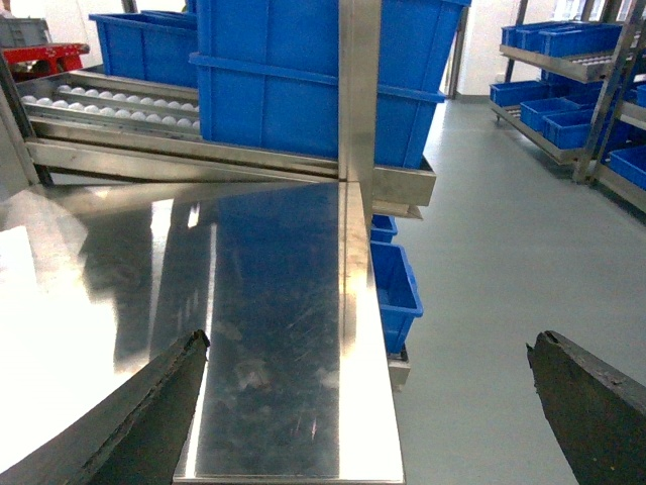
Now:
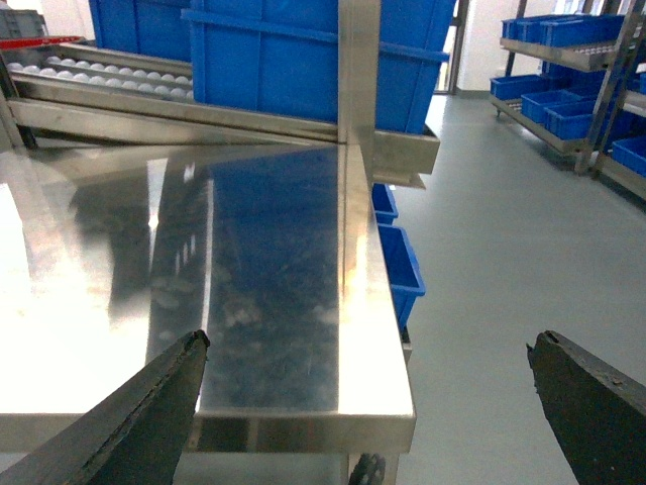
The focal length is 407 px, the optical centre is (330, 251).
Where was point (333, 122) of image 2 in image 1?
[334, 158]
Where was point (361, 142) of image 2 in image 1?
[361, 180]
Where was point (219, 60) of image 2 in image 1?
[225, 100]
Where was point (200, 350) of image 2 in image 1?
on the gripper
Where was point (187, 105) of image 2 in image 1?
[194, 143]
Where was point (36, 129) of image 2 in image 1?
[52, 167]
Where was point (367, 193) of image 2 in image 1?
[366, 239]
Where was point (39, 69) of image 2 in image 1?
[52, 101]
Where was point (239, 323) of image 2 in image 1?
[251, 387]
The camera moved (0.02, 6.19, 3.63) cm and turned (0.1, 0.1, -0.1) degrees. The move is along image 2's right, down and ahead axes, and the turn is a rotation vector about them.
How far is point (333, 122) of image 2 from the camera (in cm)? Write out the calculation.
Same point in image 1: (334, 158)
Lens distortion: small
Without the rotation = (334, 158) rotated by (-0.1, -0.1, 0.1) degrees = (333, 159)
Shift in y = 159 - 122 = 37 px
Pixels from centre = 159 - 251 = -92 px
Depth = (focal length * move down - pixels from centre * move ahead) / shift = (407 * 6.19 - (-92) * 3.63) / 37 = (2519.33 - (-333.96)) / 37 = 2853.29 / 37 = 77.1 cm
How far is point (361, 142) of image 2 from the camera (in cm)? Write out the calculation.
Same point in image 1: (361, 180)
Lens distortion: small
Without the rotation = (361, 180) rotated by (-0.1, -0.1, 0.1) degrees = (360, 181)
Shift in y = 181 - 142 = 39 px
Pixels from centre = 181 - 251 = -70 px
Depth = (focal length * move down - pixels from centre * move ahead) / shift = (407 * 6.19 - (-70) * 3.63) / 39 = (2519.33 - (-254.1)) / 39 = 2773.43 / 39 = 71.1 cm
